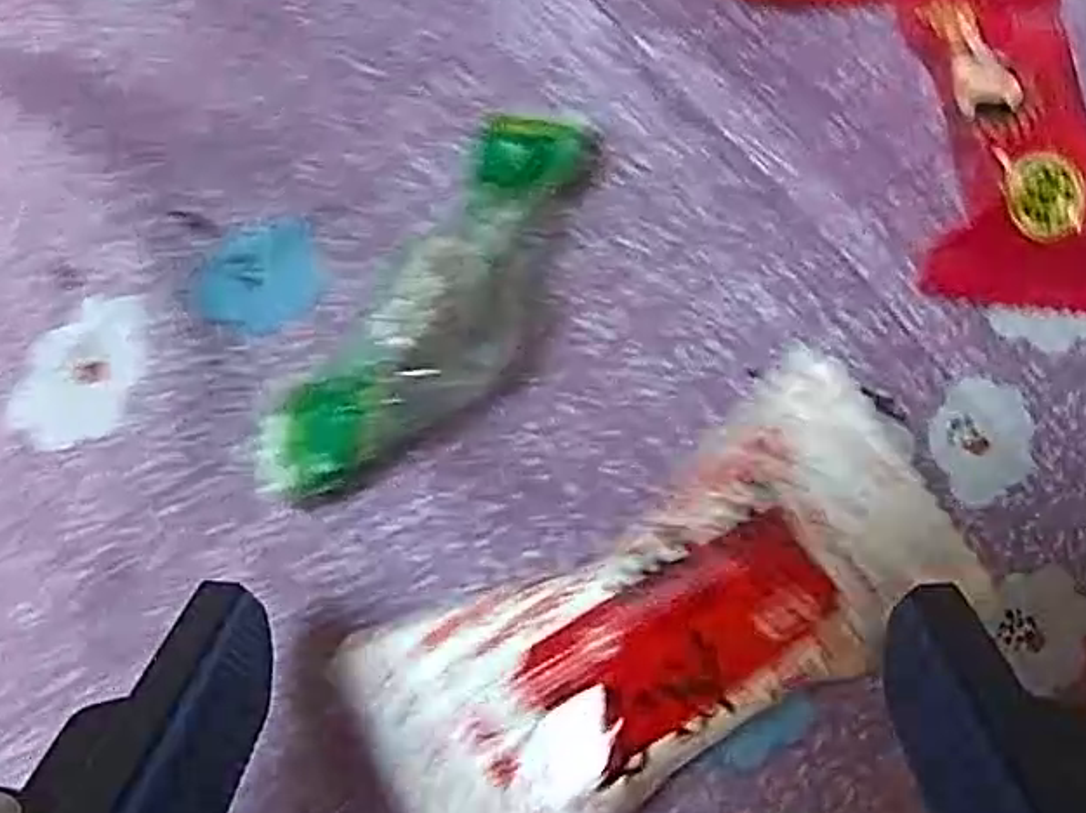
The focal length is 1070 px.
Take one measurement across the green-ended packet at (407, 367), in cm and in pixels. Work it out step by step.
Actual size: about 6.9 cm
Edges: (307, 503), (586, 126)
Size in the image = sqrt((586 - 307)^2 + (503 - 126)^2) = 469 px
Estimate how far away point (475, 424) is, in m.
0.148
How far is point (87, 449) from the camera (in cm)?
14.5
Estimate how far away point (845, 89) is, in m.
0.178
